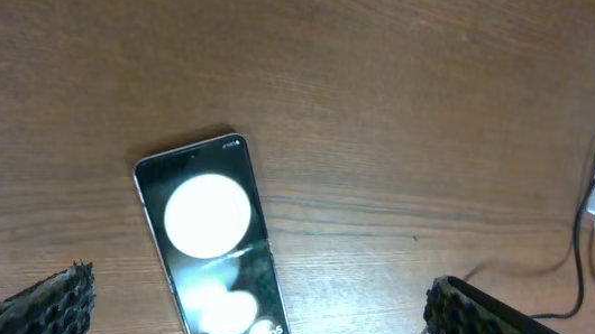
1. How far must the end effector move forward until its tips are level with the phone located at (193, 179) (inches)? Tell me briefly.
Approximately 5.1 in.
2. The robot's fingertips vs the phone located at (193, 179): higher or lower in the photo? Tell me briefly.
In the photo, the robot's fingertips appear lower than the phone located at (193, 179).
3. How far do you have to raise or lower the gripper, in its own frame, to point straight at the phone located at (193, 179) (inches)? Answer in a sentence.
Move the gripper 1.5 in down.
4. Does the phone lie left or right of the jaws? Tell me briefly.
left
